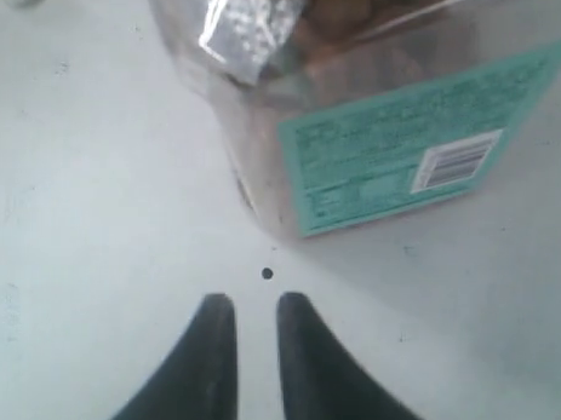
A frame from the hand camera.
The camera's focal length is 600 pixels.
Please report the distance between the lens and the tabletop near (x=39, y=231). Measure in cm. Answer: ~23.6 cm.
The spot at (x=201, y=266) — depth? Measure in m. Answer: ~0.228 m.
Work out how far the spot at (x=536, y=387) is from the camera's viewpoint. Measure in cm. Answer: ~20.8 cm.
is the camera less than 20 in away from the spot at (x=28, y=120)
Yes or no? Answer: Yes.
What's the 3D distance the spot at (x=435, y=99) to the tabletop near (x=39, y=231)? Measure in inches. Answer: ~6.7 in.
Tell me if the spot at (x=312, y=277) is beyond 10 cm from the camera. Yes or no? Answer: Yes.
